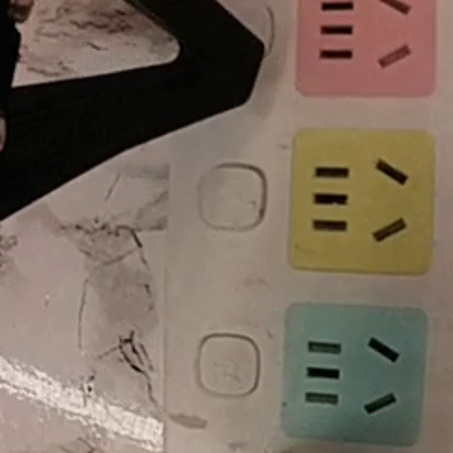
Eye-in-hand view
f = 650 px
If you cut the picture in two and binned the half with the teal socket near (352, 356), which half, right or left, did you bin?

Right.

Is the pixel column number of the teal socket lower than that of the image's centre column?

No.

